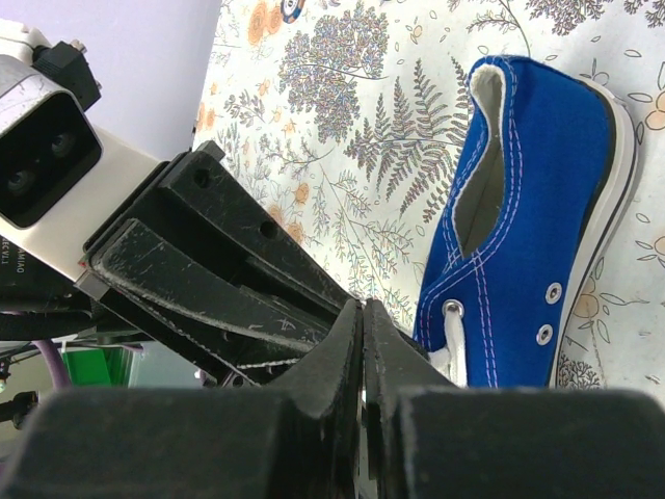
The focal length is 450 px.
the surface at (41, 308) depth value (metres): 0.225
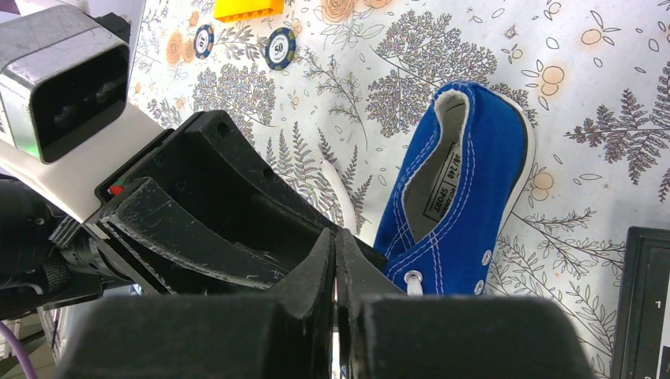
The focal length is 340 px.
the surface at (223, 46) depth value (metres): 0.383
